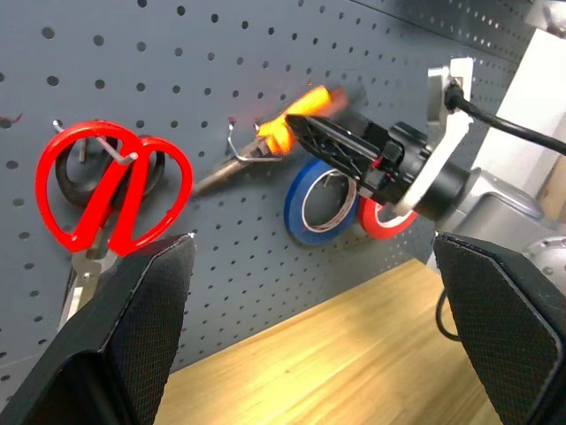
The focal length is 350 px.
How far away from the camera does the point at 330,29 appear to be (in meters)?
0.310

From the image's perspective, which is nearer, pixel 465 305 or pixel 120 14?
pixel 465 305

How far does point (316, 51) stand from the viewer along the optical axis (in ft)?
1.020

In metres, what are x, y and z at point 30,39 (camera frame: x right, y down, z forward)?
(-0.137, -0.096, 0.189)

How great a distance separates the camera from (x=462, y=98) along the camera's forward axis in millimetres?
208

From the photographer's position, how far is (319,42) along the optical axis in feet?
1.014

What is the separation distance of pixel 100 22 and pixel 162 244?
185mm

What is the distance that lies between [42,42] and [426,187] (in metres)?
0.250

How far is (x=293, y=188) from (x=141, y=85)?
180mm

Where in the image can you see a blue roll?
[317,199]

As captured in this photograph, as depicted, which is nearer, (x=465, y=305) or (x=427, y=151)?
(x=465, y=305)

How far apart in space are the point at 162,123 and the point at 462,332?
0.236 metres

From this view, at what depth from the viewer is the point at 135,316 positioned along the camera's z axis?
2.63 inches

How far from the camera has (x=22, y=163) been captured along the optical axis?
8.31 inches

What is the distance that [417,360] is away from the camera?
1.507 feet

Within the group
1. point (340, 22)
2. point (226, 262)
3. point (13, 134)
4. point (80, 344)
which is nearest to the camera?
point (80, 344)

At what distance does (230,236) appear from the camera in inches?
13.91

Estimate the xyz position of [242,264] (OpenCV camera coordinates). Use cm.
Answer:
(-4.2, 5.6, 39.0)
